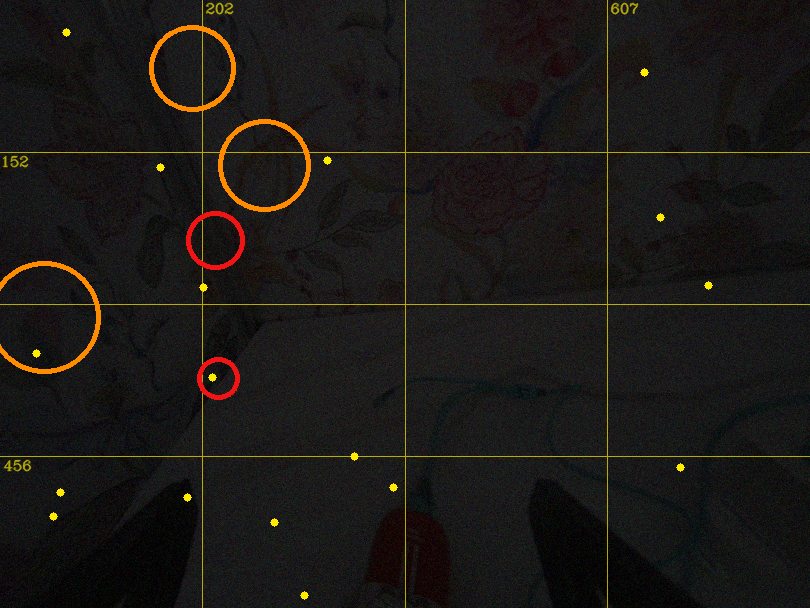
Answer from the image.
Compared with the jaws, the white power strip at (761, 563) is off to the right.
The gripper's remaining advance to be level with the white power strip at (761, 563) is 54 millimetres.
